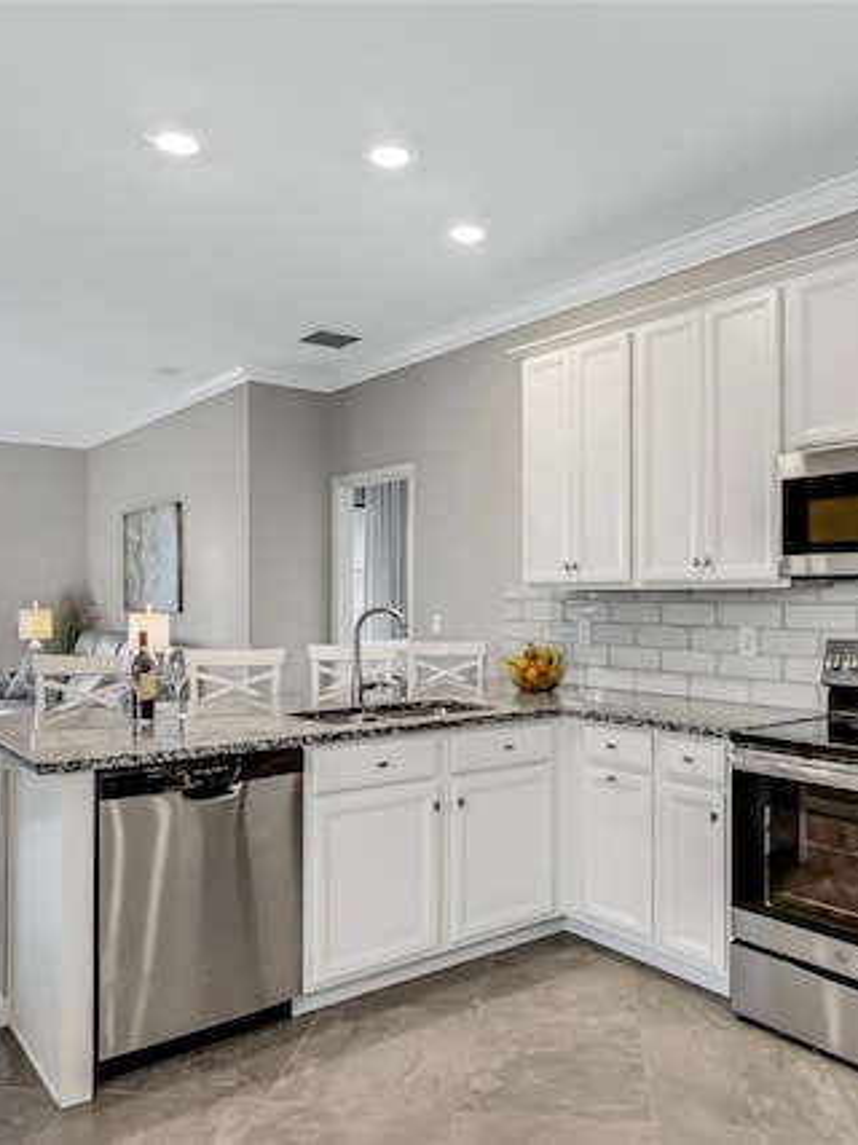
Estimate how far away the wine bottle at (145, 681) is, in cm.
306.4
